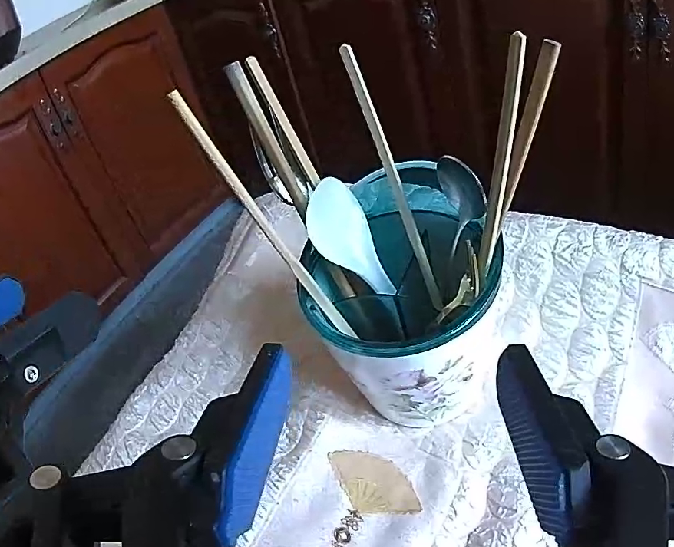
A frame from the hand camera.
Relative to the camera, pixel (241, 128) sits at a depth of one hundred thirty-two centimetres.
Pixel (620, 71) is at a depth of sixty-seven centimetres.
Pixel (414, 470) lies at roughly twenty-nine centimetres from the camera.
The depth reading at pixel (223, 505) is seven centimetres.
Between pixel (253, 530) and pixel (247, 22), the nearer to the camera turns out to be pixel (253, 530).
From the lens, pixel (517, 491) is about twenty-six centimetres away.
